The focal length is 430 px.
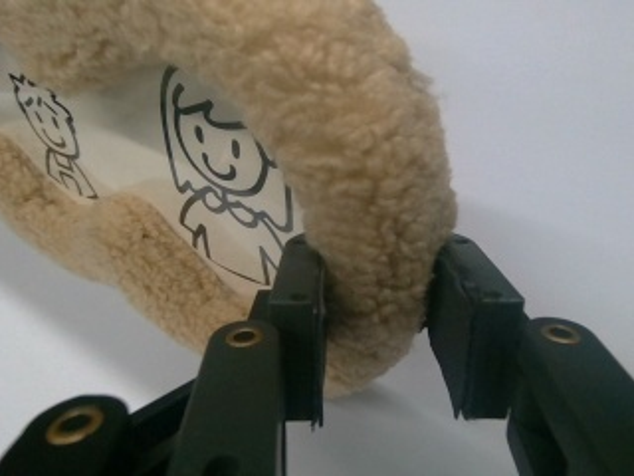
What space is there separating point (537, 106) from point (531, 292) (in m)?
0.112

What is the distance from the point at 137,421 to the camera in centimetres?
6.2

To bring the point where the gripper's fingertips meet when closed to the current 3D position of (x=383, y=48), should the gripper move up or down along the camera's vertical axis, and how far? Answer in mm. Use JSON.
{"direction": "up", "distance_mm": 40}

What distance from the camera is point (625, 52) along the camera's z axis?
0.237 meters

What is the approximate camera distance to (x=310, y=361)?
0.241 feet

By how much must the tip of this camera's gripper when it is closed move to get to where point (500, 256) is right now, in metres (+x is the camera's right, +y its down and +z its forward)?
(0.061, 0.001, 0.062)

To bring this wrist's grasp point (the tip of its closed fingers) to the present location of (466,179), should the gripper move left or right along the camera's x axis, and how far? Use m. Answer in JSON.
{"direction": "right", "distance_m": 0.055}

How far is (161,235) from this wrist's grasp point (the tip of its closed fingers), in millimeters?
67

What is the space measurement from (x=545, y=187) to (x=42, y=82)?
19.2 cm

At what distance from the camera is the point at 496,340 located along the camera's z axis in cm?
7.1

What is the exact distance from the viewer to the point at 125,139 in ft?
0.417

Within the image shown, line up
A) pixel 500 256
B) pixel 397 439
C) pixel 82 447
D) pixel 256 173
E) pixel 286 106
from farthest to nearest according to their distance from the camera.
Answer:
pixel 500 256, pixel 397 439, pixel 256 173, pixel 286 106, pixel 82 447

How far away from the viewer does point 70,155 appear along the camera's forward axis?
0.158 meters

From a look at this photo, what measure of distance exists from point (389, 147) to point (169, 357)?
0.437 ft

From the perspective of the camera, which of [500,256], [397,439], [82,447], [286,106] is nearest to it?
[82,447]

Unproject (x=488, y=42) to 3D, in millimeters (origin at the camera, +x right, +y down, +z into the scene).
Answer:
(105, -119, 257)

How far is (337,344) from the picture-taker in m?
0.094

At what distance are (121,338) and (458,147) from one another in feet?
0.573

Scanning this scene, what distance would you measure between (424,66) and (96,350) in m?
0.223

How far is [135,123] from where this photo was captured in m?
0.119

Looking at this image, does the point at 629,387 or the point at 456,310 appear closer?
the point at 629,387

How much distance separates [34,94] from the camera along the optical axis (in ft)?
0.498

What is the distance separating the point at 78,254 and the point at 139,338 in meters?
0.040

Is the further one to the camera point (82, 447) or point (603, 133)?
point (603, 133)

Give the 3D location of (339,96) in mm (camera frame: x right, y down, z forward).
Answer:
(4, -24, 73)

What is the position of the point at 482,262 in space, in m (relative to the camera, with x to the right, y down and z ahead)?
(0.033, 0.005, 0.083)
